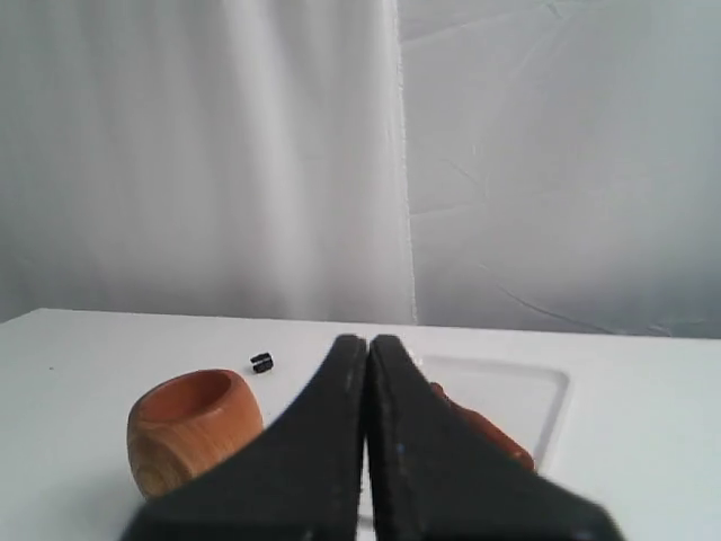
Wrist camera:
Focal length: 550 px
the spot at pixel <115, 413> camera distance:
0.670 m
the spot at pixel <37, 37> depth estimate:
1.059 m
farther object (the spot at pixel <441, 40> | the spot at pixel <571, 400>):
The spot at pixel <441, 40>
